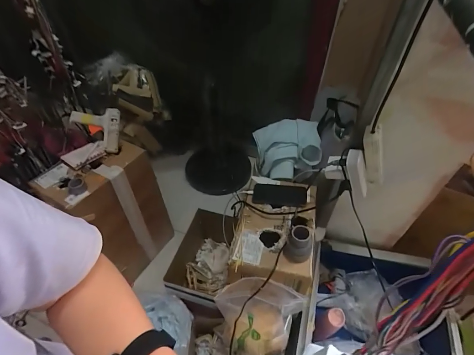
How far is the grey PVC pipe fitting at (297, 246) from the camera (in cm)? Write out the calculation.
Edge pixels: (298, 225), (298, 263)
True size ≈ 9.4 cm
Size in the image = 263 - 225 = 38 px
Focal length ≈ 270 px
Distance from the camera = focal length × true size / size in the image = 270 × 9.4 / 38 = 66.8 cm
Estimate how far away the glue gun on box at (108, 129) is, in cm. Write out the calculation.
Edge pixels: (69, 120), (119, 120)
True size ≈ 18.7 cm
Size in the image = 119 - 69 = 50 px
Distance from the camera = focal length × true size / size in the image = 270 × 18.7 / 50 = 101.0 cm
